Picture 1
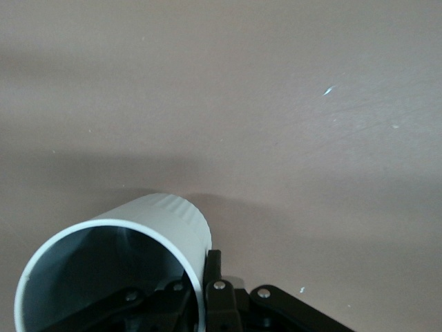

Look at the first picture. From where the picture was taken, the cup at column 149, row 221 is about 134 millimetres away.
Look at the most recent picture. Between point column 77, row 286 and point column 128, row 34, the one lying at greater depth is point column 128, row 34.
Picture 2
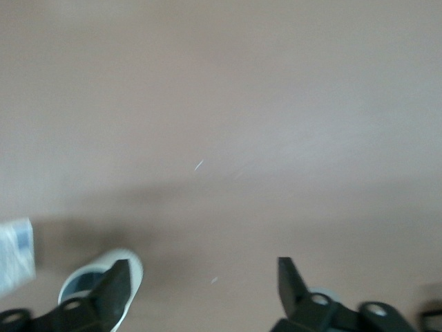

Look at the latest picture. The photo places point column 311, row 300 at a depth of 105 millimetres.
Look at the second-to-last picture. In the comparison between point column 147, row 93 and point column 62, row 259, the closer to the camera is point column 62, row 259.
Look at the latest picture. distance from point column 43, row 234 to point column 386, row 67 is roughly 624 millimetres
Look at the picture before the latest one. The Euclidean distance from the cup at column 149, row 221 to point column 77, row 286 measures 71 millimetres.
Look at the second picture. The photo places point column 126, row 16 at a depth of 427 millimetres.
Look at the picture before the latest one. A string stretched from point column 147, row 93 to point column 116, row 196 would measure 100 millimetres.
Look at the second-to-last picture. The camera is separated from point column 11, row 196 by 256 millimetres.
